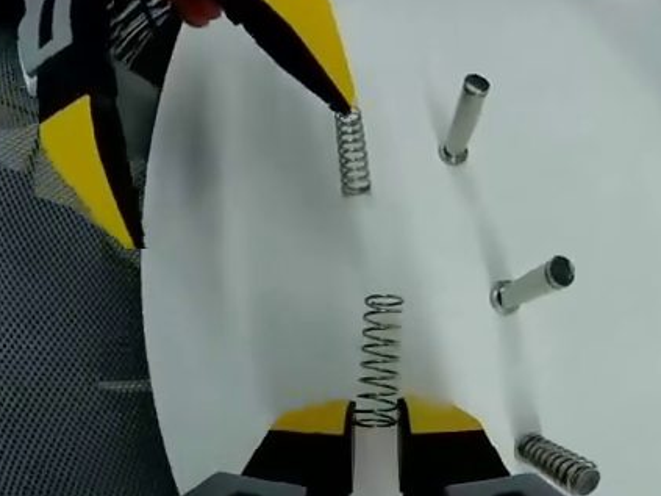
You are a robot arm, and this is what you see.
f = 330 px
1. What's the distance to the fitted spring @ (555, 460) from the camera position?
Approximately 0.092 metres.
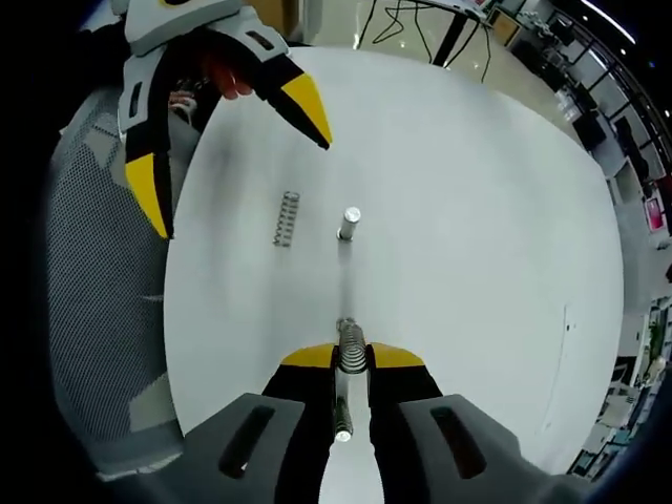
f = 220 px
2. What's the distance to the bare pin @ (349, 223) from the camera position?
Approximately 0.157 metres.
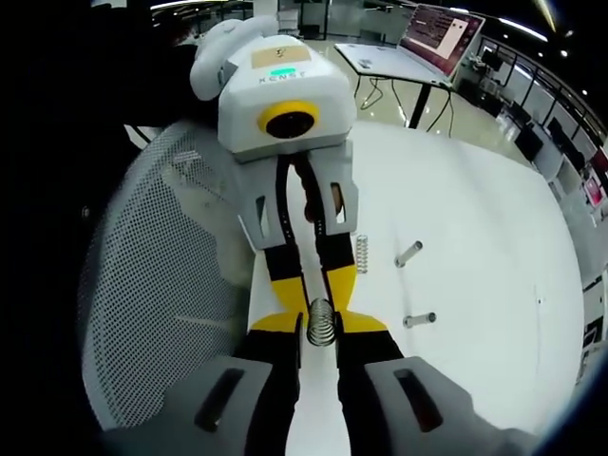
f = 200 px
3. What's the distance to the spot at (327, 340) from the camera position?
Approximately 0.102 metres.
